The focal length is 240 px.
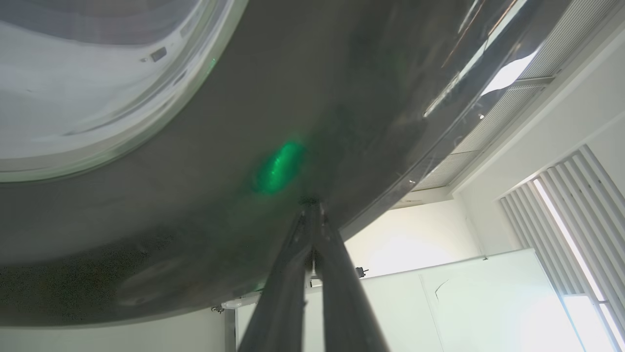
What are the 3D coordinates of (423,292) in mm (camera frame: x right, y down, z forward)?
(609, 564, 1314)

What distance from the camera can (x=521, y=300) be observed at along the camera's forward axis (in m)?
1.307

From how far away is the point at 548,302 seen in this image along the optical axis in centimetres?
130.6

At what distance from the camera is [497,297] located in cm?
131.1

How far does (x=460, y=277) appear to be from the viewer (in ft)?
4.396

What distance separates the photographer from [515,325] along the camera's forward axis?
126.7cm

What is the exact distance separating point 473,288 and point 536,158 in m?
1.402

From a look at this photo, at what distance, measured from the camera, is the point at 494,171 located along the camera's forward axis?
2.323 metres

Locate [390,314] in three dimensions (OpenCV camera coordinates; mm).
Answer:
(415, 665, 1277)

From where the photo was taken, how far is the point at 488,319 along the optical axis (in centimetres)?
127.4

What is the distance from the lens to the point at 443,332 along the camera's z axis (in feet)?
4.113

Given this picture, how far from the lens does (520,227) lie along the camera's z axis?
2101 mm

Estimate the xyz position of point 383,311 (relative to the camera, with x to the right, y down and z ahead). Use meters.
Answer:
(0.376, 0.646, 1.272)
